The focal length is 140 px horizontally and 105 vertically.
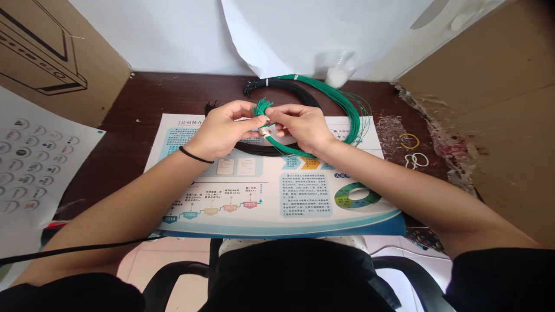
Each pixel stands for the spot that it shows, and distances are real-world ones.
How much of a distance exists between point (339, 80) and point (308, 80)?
6.7cm

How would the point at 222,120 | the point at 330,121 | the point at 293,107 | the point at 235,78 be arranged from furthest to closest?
the point at 235,78
the point at 330,121
the point at 293,107
the point at 222,120

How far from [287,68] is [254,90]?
0.098m

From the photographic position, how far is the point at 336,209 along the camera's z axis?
0.720 ft

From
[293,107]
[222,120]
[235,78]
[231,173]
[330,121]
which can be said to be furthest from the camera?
[235,78]

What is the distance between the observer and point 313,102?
279 mm

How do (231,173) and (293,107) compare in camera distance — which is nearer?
(293,107)

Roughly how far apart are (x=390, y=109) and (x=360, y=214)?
0.293m

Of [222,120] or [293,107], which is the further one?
[293,107]

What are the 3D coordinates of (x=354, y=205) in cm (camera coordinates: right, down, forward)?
(12.5, 10.5, 22.4)

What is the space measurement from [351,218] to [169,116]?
1.330ft

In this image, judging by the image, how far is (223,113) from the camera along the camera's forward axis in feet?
0.626

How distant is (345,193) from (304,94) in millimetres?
267

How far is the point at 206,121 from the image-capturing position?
0.183 meters

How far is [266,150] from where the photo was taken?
9.43 inches

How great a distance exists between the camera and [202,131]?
17.5 centimetres

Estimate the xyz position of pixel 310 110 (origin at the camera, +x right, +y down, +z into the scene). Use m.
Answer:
(0.049, -0.093, 0.207)

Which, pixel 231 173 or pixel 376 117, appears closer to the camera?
pixel 231 173

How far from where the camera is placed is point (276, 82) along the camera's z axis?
1.006ft

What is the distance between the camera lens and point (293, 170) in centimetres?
24.2

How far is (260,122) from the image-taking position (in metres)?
0.208

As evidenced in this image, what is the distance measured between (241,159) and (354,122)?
237mm

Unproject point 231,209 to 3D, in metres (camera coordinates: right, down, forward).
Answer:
(-0.071, 0.108, 0.215)
